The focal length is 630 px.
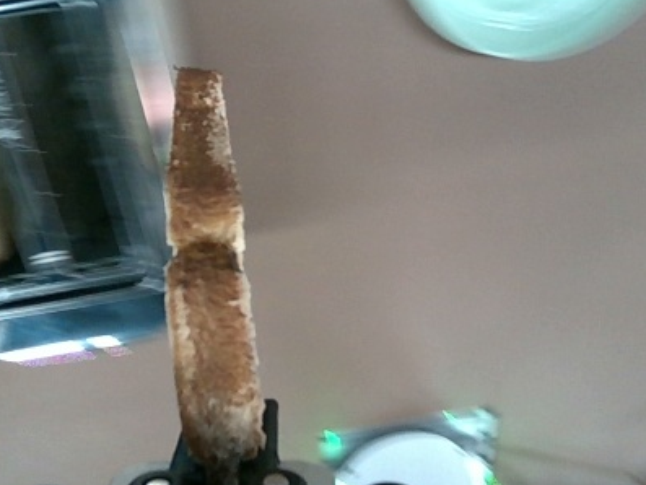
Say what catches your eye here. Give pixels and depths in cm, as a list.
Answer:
- toaster [75,126]: 29.2 cm
- tan bread slice [207,272]: 13.1 cm

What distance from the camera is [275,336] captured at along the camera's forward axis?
2.013 feet

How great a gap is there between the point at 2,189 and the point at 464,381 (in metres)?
0.527

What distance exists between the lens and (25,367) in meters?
0.579

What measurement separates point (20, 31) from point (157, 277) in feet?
0.472

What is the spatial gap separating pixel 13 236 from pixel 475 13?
0.354 meters

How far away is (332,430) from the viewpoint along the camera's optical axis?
2.294ft

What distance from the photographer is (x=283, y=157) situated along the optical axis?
51.2cm

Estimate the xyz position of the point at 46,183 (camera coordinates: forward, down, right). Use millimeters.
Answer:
(305, -30, -139)

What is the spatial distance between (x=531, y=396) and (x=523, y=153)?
30.3 cm

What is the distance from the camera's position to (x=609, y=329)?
687mm

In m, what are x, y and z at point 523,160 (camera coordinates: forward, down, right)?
(0.556, -0.072, 0.172)

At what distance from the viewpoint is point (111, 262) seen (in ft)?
1.100

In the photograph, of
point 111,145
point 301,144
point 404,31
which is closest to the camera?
point 111,145

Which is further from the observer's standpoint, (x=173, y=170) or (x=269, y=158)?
(x=269, y=158)

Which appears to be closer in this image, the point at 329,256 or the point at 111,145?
the point at 111,145

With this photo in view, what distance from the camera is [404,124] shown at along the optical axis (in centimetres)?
51.6

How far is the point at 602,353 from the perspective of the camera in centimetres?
70.6
